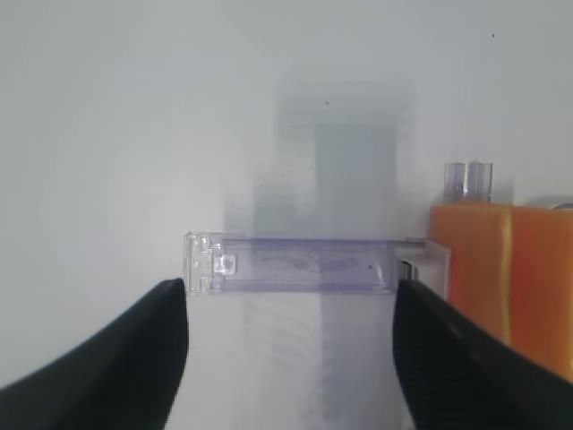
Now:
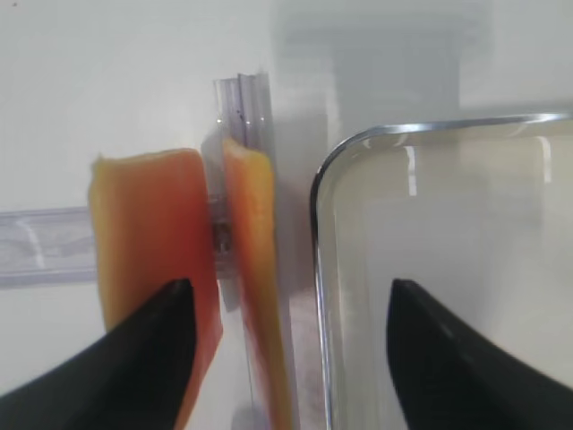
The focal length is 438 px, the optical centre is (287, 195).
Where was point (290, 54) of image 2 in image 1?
[495, 151]
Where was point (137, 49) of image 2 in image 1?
[398, 138]
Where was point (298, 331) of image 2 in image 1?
hidden
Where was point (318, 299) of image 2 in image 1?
hidden
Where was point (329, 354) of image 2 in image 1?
hidden
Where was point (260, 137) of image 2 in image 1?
[469, 201]
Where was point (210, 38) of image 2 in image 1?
[446, 137]
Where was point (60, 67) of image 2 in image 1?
[345, 144]
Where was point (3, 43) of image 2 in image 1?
[310, 125]
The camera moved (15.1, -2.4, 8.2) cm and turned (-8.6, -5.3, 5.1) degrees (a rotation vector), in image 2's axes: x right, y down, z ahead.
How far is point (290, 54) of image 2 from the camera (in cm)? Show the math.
Same point in image 1: (495, 151)
Lens distortion: small
Corrected for the turn = (495, 151) rotated by (8.6, 5.3, -5.1) degrees = (546, 57)
Parallax in x = 546 - 290 = 256 px
Pixels from centre = 546 - 287 = 259 px
Depth = (focal length * move right - pixels from centre * move ahead) / parallax = (438 * 15.1 - 259 * 8.2) / 256 = (6613.8 - 2123.8) / 256 = 4490 / 256 = 17.5 cm
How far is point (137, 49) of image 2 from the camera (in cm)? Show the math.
Same point in image 1: (398, 138)
Lens distortion: small
Corrected for the turn = (398, 138) rotated by (8.6, 5.3, -5.1) degrees = (438, 54)
Parallax in x = 438 - 137 = 301 px
Pixels from centre = 438 - 287 = 151 px
Depth = (focal length * move right - pixels from centre * move ahead) / parallax = (438 * 15.1 - 151 * 8.2) / 301 = (6613.8 - 1238.2) / 301 = 5375.6 / 301 = 17.9 cm
